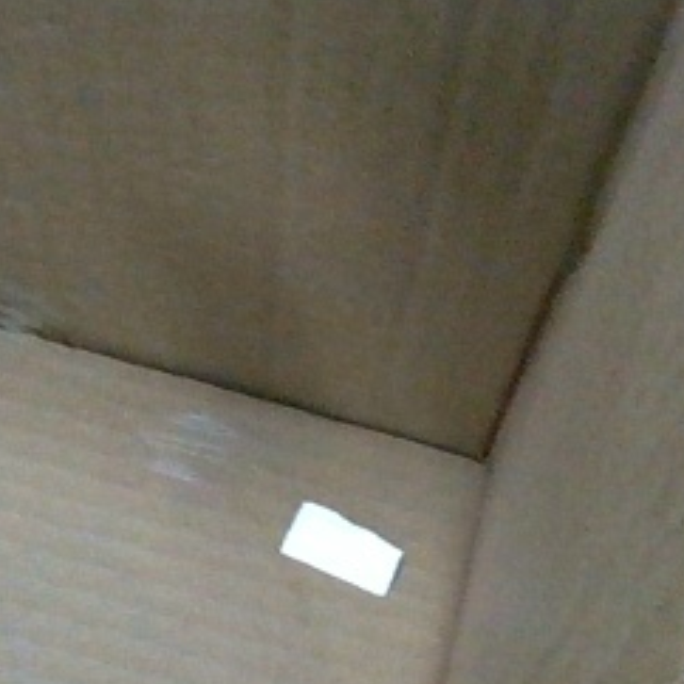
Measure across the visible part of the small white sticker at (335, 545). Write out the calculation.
Real size ≈ 3.0 cm
Edges: (293, 526), (396, 572)
Apparent size = √((396 − 293)² + (572 − 526)²) = 113 px
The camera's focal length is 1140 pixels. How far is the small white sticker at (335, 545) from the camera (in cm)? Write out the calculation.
Depth = focal length × real size ÷ apparent size = 1140 × 3.0 ÷ 113 = 30.3 cm
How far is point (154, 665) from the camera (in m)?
0.283
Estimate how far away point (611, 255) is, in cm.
20.1
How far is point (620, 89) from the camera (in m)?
0.200
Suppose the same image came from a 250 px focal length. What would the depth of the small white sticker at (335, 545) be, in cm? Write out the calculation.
Depth = focal length × real size ÷ apparent size = 250 × 3.0 ÷ 113 = 6.6 cm
